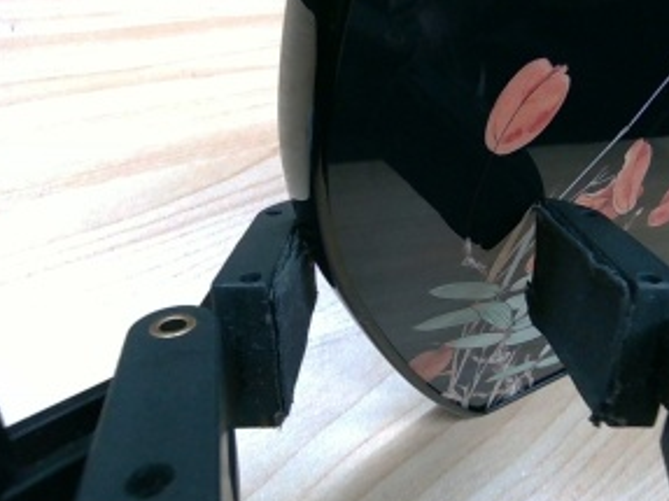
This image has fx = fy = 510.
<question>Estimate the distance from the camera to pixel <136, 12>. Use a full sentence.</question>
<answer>The distance from the camera to pixel <136, 12> comes out to 27.1 cm.</answer>
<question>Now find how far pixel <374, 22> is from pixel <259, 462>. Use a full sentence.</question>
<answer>Pixel <259, 462> and pixel <374, 22> are 12.4 cm apart.</answer>
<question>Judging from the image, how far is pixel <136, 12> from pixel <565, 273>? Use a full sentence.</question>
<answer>Between pixel <136, 12> and pixel <565, 273>, the distance is 26.4 cm.</answer>
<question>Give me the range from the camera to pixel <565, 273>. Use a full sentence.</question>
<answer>Looking through the camera, pixel <565, 273> is about 8.8 cm away.</answer>
